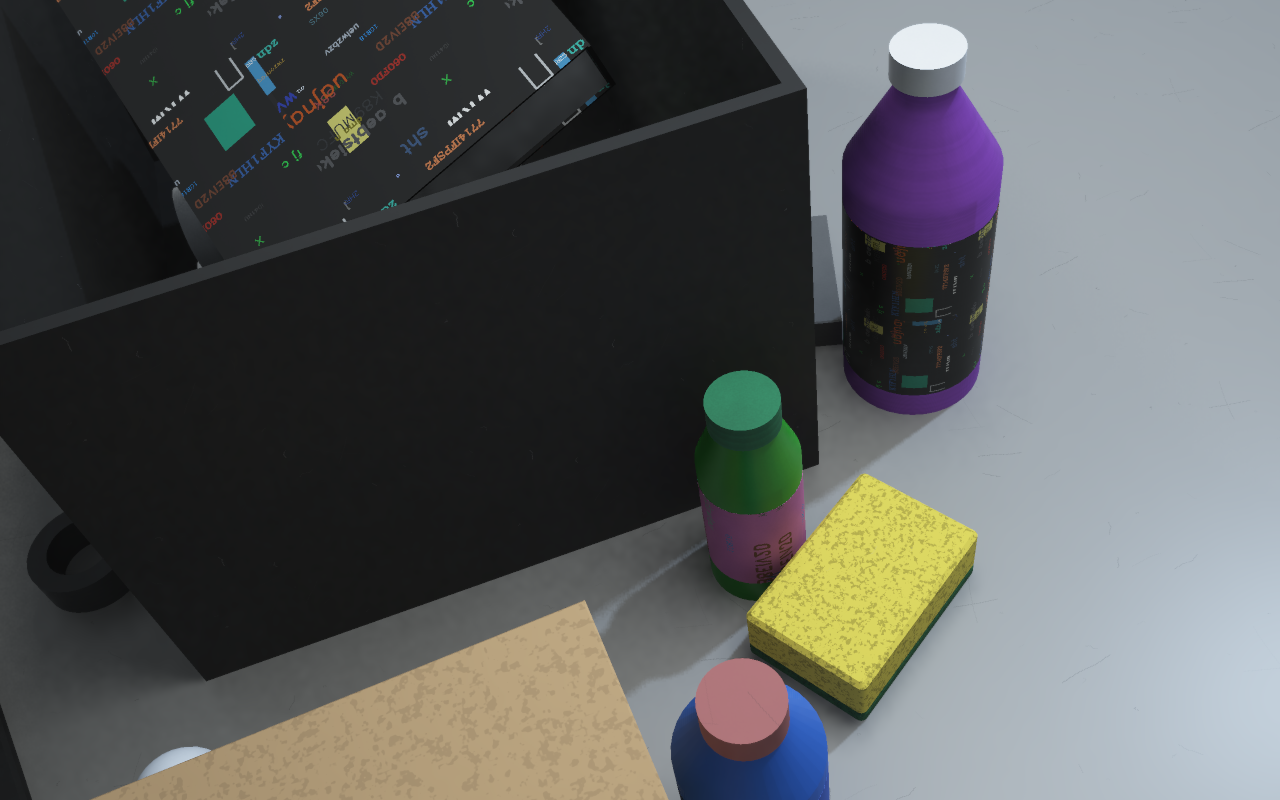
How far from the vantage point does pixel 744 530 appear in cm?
52.3

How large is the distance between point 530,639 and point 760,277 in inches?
6.55

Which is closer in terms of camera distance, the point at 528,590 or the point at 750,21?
the point at 750,21

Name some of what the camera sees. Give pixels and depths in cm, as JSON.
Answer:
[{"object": "sponge", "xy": [861, 594], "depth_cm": 52.6}]

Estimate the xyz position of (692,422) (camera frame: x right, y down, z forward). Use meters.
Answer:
(0.023, 0.010, 0.554)

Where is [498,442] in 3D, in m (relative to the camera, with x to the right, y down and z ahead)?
(-0.058, 0.017, 0.522)

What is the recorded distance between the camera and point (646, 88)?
2.221 ft

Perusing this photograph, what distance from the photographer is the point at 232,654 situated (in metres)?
0.57

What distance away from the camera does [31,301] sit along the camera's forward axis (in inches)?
19.48

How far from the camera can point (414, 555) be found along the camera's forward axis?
559mm

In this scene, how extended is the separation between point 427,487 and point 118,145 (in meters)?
0.35

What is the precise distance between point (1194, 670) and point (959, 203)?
214 millimetres

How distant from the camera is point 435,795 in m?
0.42

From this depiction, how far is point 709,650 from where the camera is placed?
55.4 centimetres

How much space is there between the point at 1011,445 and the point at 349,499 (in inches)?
12.05

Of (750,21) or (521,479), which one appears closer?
(750,21)

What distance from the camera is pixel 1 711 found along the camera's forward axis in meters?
0.57

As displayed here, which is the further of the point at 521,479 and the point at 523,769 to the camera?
the point at 521,479
